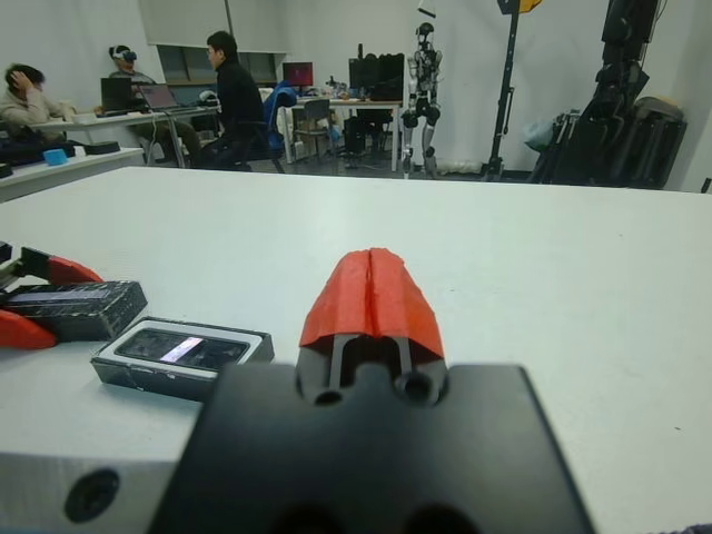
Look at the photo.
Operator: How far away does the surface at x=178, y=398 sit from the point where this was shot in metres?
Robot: 0.211m
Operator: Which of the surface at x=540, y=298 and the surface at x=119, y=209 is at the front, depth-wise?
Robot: The surface at x=540, y=298
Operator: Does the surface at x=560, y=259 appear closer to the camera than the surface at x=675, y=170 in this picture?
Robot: Yes
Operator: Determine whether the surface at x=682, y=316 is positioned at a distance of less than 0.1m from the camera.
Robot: No
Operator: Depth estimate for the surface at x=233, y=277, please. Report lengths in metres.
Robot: 0.340m
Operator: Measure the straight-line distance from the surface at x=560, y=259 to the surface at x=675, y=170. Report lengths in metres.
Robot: 2.691m
